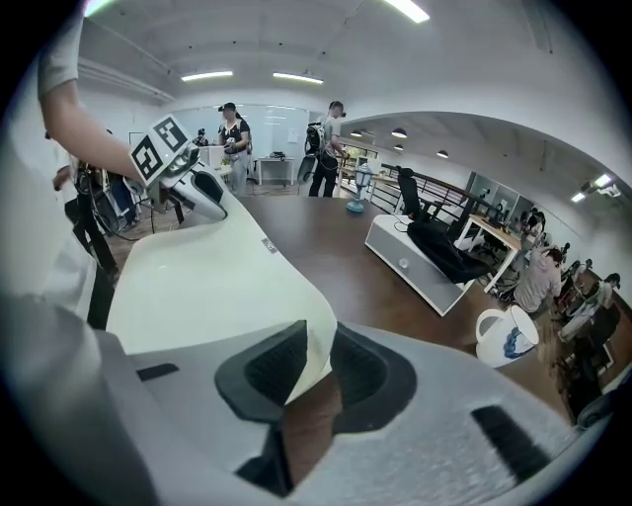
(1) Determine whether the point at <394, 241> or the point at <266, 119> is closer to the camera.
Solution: The point at <394, 241>.
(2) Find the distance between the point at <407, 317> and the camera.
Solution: 215 mm.
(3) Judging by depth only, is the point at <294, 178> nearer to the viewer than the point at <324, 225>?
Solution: No.
